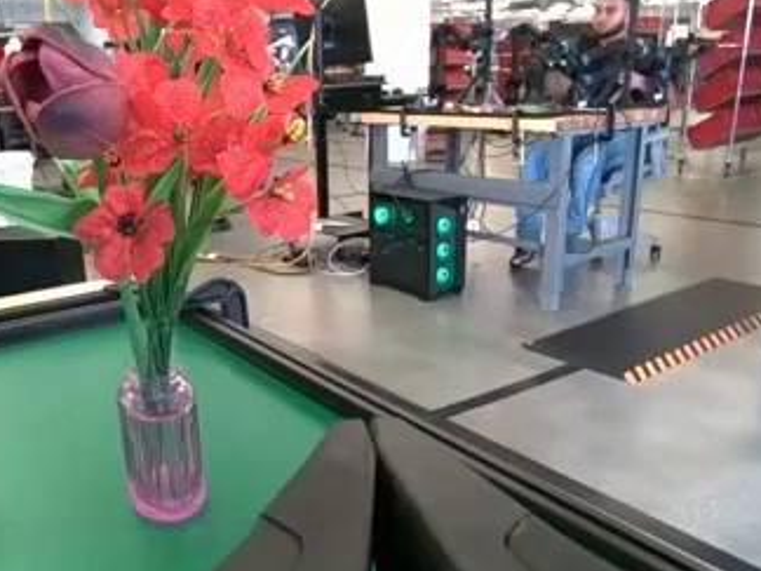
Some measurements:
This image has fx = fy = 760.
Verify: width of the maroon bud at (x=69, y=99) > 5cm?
Nope.
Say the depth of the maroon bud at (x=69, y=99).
23.3cm.
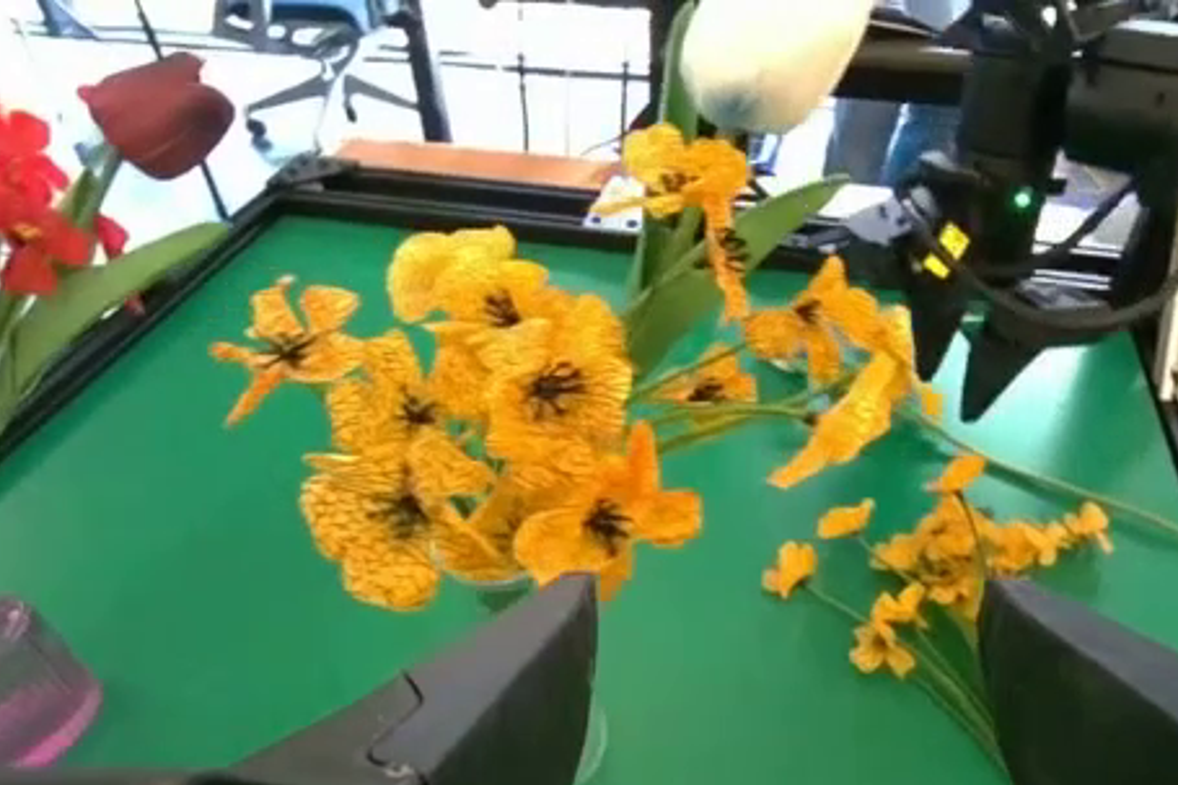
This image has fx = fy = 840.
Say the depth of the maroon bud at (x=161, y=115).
29.7cm.
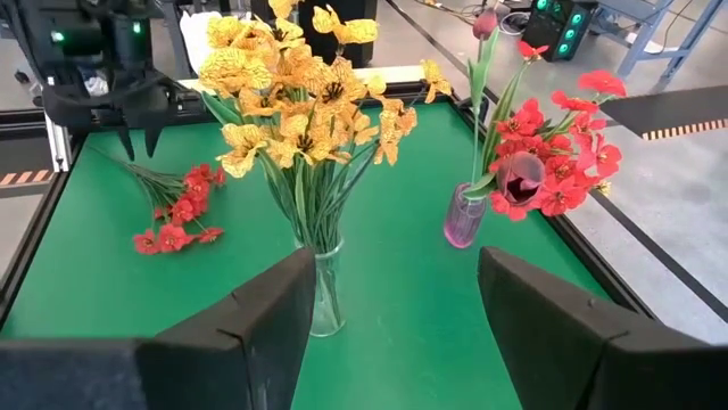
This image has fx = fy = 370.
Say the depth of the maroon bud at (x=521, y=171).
26.0cm.
